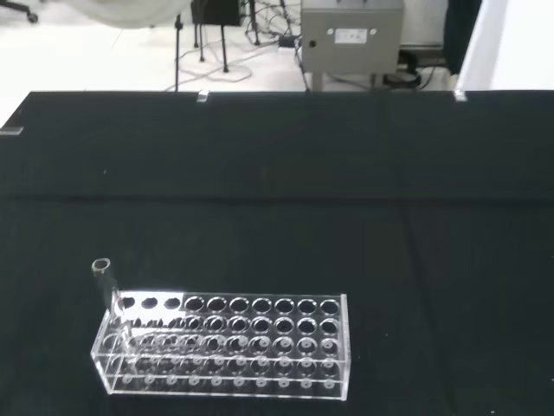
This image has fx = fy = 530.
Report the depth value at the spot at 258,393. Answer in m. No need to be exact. 0.6
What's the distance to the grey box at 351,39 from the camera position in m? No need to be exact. 2.3
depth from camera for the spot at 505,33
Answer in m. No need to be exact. 1.6
